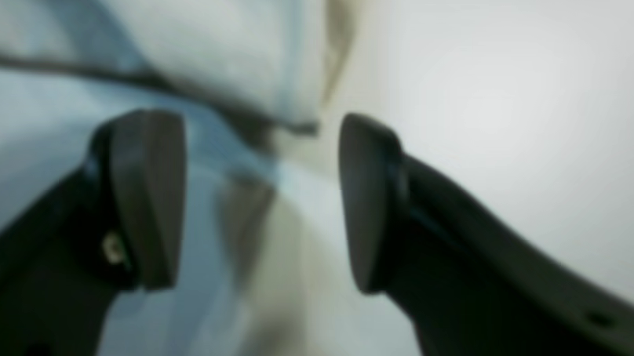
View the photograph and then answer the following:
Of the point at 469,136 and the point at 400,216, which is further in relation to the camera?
the point at 469,136

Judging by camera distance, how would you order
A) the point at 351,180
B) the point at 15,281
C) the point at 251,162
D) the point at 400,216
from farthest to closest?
the point at 251,162 → the point at 351,180 → the point at 400,216 → the point at 15,281

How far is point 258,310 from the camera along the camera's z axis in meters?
0.140

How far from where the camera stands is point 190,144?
5.15 inches

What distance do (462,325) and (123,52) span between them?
4.30 inches

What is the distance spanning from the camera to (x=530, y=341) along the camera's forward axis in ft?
0.198

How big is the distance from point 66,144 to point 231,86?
2.20 inches

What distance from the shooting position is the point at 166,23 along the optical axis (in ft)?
0.365

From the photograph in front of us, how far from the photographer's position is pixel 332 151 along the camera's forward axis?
14.0 centimetres

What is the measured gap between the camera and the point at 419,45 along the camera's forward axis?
143mm

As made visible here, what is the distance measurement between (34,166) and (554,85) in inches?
6.72

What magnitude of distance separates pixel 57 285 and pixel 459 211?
71 mm

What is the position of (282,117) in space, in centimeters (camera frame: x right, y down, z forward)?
(-1.1, -1.9, 13.4)

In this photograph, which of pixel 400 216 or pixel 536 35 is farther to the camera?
pixel 536 35

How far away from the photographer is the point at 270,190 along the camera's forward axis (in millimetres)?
138

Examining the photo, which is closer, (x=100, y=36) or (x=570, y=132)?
(x=100, y=36)

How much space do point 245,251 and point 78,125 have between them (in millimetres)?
66

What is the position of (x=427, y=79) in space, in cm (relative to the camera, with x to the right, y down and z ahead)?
(3.5, -3.2, 14.5)

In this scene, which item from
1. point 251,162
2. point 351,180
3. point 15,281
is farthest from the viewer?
point 251,162

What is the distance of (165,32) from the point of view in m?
0.111

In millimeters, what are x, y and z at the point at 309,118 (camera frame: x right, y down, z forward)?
(-3, -19, 136)

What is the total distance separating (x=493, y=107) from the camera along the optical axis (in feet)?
0.492

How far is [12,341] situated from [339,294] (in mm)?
102
